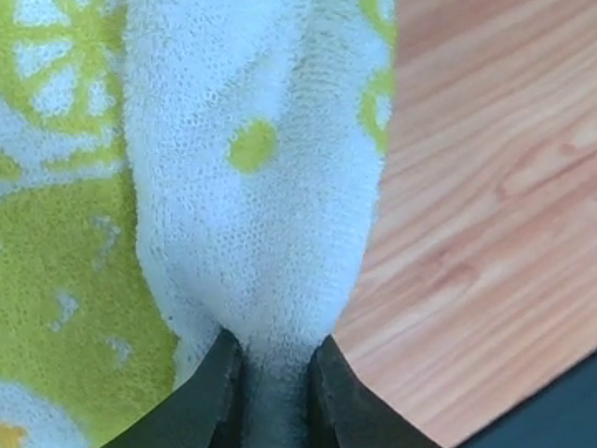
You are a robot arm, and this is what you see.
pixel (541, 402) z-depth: 8.5 inches
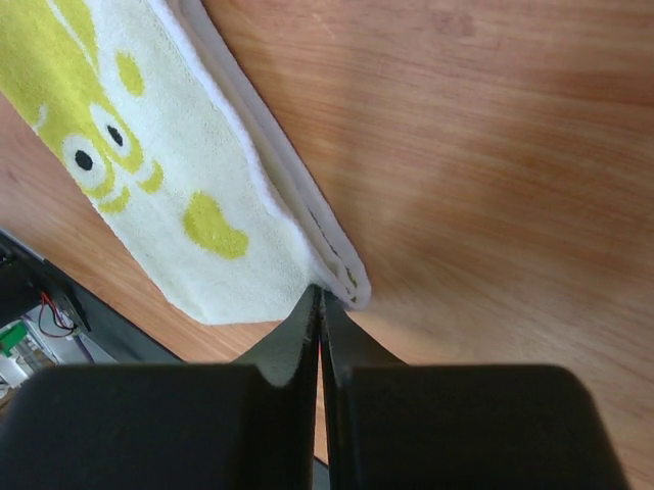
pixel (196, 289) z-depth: 7.6 inches
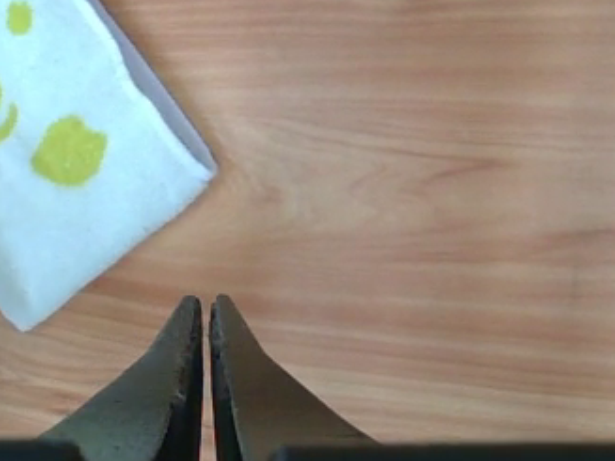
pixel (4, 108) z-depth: 11.7 inches
